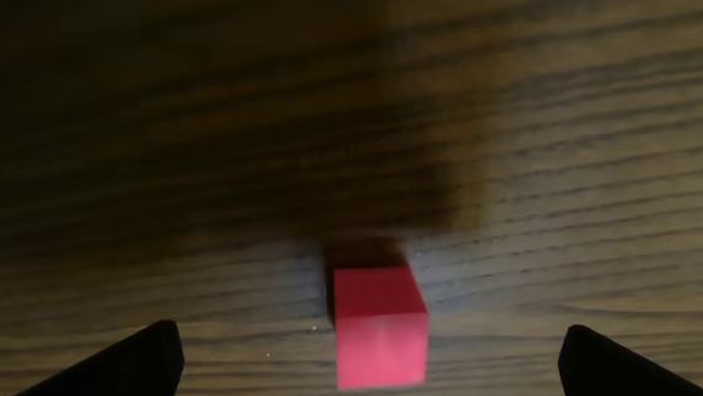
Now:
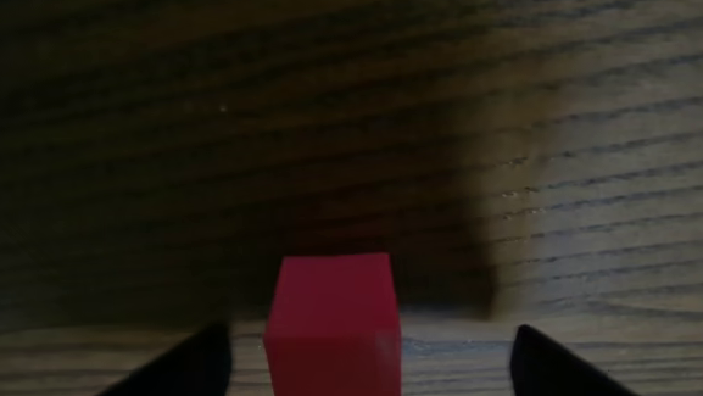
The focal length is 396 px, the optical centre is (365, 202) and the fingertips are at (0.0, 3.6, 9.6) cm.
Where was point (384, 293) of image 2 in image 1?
[413, 290]
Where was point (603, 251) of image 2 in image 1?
[560, 265]
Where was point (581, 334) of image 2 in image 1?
[544, 330]
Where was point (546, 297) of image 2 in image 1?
[522, 301]
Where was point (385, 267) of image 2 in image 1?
[410, 275]
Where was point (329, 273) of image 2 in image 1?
[370, 279]
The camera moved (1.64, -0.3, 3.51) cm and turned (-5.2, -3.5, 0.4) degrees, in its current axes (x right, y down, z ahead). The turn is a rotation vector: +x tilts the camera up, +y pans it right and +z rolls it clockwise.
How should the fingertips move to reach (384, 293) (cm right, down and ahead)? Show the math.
In image 1: (413, 290)
Lens distortion: small
Without the rotation = (413, 290) rotated by (5.2, 3.5, -0.4) degrees = (437, 253)
Parallax in x = 437 - 384 = 53 px
Pixels from centre = 437 - 365 = 72 px
Depth = (focal length · move right - pixels from centre · move ahead) / parallax = (396 · 1.64 - 72 · 3.51) / 53 = (649.44 - 252.72) / 53 = 396.72 / 53 = 7.5 cm
Right of the camera = (x - centre x) · depth / focal length = (384 - 365) · 7.5 / 396 = 0.4 cm
Down from the camera = (y - centre y) · depth / focal length = (293 - 202) · 7.5 / 396 = 1.7 cm
Offset = (right, down, depth) - fingertips = (0.4, 1.7, 7.5) - (0.0, 3.6, 9.6) = (0.4, -1.9, -2.1) cm
Would closing now pinch that exact spot? no
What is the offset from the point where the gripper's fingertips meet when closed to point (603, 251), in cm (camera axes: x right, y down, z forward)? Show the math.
In image 1: (560, 265)
Lens distortion: small
Without the rotation = (560, 265) rotated by (5.2, 3.5, -0.4) degrees = (589, 229)
Parallax in y = 229 - 251 = -22 px
Pixels from centre = 229 - 202 = 27 px
Depth = (focal length · move down - pixels from centre · move ahead) / parallax = (396 · (-0.3) - 27 · 3.51) / (-22) = (-118.8 - 94.77) / (-22) = -213.57 / (-22) = 9.7 cm
Right of the camera = (x - centre x) · depth / focal length = (603 - 365) · 9.7 / 396 = 5.8 cm
Down from the camera = (y - centre y) · depth / focal length = (251 - 202) · 9.7 / 396 = 1.2 cm
Offset = (right, down, depth) - fingertips = (5.8, 1.2, 9.7) - (0.0, 3.6, 9.6) = (5.8, -2.4, 0.1) cm
Would closing now pinch that exact spot? no
